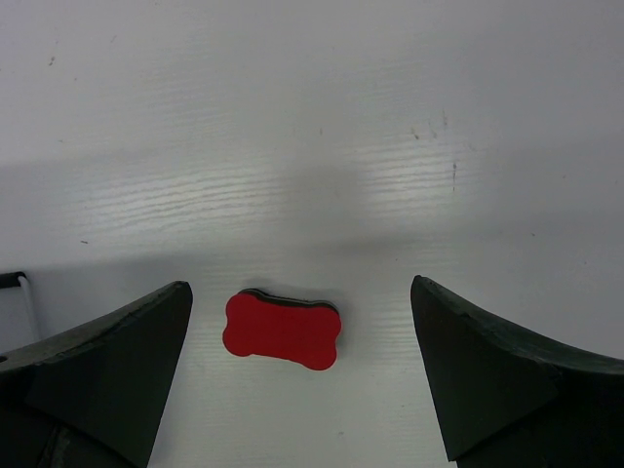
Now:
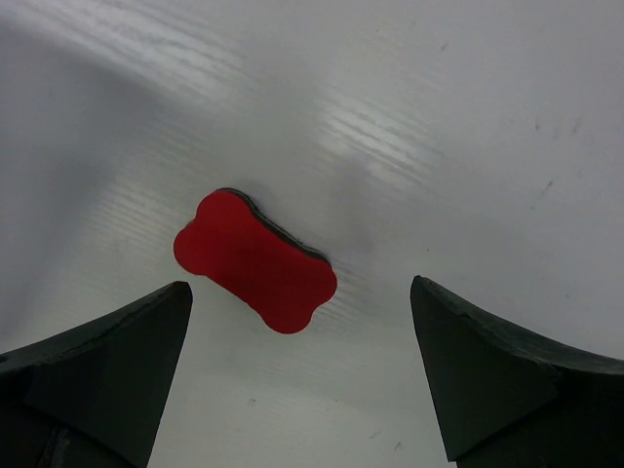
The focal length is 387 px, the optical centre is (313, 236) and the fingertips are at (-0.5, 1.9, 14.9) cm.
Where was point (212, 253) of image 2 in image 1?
[248, 336]
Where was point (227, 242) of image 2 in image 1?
[254, 324]
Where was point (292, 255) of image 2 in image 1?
[300, 312]
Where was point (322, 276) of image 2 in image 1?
[327, 317]
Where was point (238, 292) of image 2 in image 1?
[278, 355]
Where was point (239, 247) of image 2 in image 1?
[262, 324]
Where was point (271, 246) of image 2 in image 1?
[282, 313]
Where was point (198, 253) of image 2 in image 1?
[240, 341]
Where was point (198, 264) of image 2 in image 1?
[244, 348]
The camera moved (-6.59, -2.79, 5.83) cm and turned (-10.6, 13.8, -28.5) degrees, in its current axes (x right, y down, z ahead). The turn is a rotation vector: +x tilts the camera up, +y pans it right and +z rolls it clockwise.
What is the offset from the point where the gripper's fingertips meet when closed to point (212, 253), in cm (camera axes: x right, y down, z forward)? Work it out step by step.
In image 1: (248, 336)
Lens distortion: small
Without the rotation = (248, 336) rotated by (10.6, -13.8, 28.5) degrees = (127, 201)
Disparity in x = 127 - 212 = -85 px
Pixels from centre = 127 - 313 = -186 px
Depth = (focal length × move right - pixels from centre × move ahead) / disparity = (387 × (-6.59) - (-186) × 5.83) / (-85) = (-2550.33 - (-1084.38)) / (-85) = -1465.95 / (-85) = 17.2 cm
Right of the camera = (x - centre x) × depth / focal length = (212 - 313) × 17.2 / 387 = -4.5 cm
Down from the camera = (y - centre y) × depth / focal length = (253 - 236) × 17.2 / 387 = 0.8 cm
From the fingertips = (right, down, depth) - fingertips = (-4.5, 0.8, 17.2) - (-0.5, 1.9, 14.9) = (-4.0, -1.1, 2.3) cm
Would closing now pinch that exact spot? no
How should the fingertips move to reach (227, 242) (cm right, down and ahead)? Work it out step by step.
In image 1: (254, 324)
Lens distortion: small
Without the rotation = (254, 324) rotated by (10.6, -13.8, 28.5) degrees = (138, 193)
Disparity in x = 138 - 227 = -89 px
Pixels from centre = 138 - 313 = -175 px
Depth = (focal length × move right - pixels from centre × move ahead) / disparity = (387 × (-6.59) - (-175) × 5.83) / (-89) = (-2550.33 - (-1020.25)) / (-89) = -1530.08 / (-89) = 17.2 cm
Right of the camera = (x - centre x) × depth / focal length = (227 - 313) × 17.2 / 387 = -3.8 cm
Down from the camera = (y - centre y) × depth / focal length = (242 - 236) × 17.2 / 387 = 0.3 cm
From the fingertips = (right, down, depth) - fingertips = (-3.8, 0.3, 17.2) - (-0.5, 1.9, 14.9) = (-3.3, -1.6, 2.3) cm
Would closing now pinch that exact spot? no
